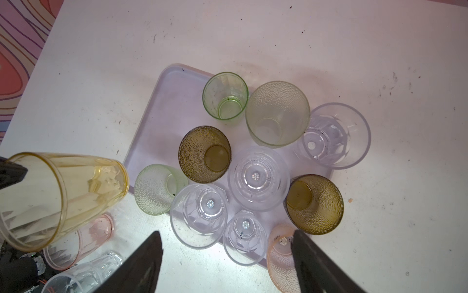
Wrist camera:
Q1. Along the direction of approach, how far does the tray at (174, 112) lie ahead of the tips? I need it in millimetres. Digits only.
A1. 285

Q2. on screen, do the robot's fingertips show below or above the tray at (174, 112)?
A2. below

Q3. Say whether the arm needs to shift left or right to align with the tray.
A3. left

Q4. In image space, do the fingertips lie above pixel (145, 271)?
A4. yes

